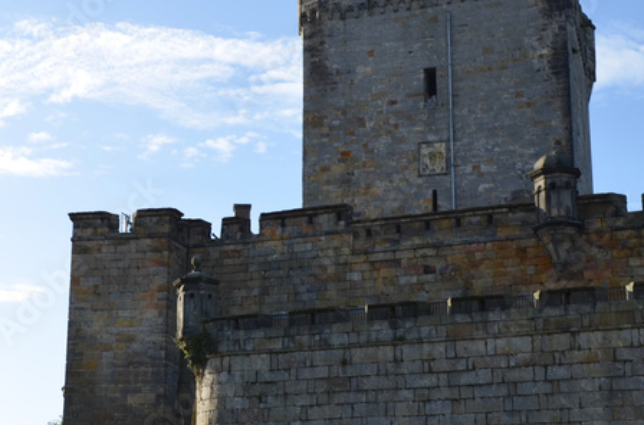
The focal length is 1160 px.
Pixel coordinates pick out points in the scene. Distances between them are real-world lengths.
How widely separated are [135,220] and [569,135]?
1323 centimetres

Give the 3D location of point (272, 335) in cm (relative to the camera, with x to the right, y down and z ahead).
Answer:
(-95, 235, 2206)

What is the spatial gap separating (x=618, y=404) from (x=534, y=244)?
818 centimetres

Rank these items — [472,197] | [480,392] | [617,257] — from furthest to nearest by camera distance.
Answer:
[472,197] → [617,257] → [480,392]

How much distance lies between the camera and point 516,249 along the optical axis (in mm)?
27454

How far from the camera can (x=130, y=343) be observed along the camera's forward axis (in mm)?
28469

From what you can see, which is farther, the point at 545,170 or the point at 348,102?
the point at 348,102

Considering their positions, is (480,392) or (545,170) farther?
(545,170)

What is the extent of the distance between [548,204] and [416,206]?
800 centimetres

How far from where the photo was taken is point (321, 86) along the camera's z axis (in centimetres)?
3701

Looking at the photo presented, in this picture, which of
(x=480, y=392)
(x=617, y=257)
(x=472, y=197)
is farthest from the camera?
(x=472, y=197)

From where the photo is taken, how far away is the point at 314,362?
2162cm

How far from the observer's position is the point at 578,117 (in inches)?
1436

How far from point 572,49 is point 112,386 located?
1766cm

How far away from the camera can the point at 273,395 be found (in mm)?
21683

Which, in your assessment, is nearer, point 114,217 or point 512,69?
point 114,217

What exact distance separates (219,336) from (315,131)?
15.1m

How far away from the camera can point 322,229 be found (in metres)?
29.0

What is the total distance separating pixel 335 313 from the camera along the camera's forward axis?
21801 millimetres

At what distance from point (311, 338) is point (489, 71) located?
16348 mm

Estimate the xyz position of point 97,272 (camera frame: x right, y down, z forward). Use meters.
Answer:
(-5.74, 1.52, 29.18)

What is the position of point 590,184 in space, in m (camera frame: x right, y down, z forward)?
(8.28, -0.85, 37.03)

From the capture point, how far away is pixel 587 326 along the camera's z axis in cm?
2008
